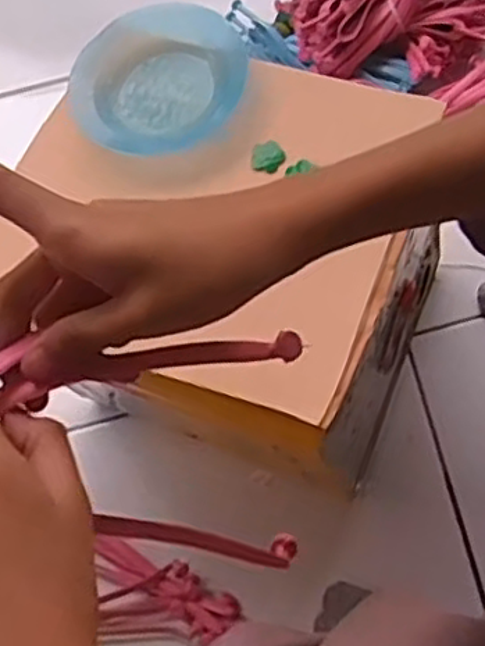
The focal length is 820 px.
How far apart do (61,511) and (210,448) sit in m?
0.424

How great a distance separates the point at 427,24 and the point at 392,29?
0.118ft

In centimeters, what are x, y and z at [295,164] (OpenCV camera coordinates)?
(3.6, -10.9, 55.7)

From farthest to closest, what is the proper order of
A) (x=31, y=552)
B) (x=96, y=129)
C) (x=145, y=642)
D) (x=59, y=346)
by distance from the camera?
1. (x=145, y=642)
2. (x=96, y=129)
3. (x=59, y=346)
4. (x=31, y=552)

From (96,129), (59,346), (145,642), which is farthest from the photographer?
(145,642)

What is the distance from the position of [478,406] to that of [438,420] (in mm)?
37

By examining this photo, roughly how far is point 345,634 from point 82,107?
1.241ft

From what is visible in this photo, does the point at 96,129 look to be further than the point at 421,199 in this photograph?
Yes

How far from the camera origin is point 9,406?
33.3cm

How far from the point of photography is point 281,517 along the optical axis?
0.727 metres

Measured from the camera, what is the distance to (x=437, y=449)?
71.1 centimetres

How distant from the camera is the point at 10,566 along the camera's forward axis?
11.18 inches

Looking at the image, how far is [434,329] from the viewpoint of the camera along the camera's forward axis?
755 millimetres

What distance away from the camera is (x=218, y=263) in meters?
0.303

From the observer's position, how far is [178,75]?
23.42 inches

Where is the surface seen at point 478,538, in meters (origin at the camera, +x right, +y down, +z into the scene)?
(0.191, 0.170, 0.683)

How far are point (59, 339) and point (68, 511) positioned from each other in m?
0.060

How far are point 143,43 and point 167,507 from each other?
1.206 feet

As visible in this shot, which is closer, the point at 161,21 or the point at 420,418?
the point at 161,21

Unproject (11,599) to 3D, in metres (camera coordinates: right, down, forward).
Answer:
(-0.068, 0.081, 0.280)

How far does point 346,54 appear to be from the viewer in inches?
31.26

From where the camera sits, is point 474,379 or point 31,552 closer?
point 31,552

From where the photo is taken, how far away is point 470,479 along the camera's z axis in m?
0.698
